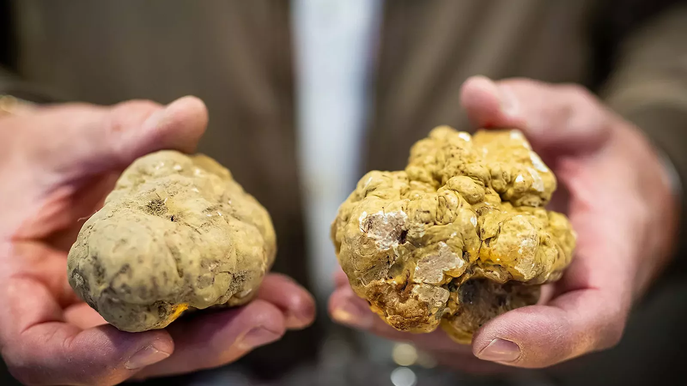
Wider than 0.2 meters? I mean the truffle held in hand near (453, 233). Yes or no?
No
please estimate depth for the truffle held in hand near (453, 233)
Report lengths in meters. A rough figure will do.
The depth is 0.20 meters.
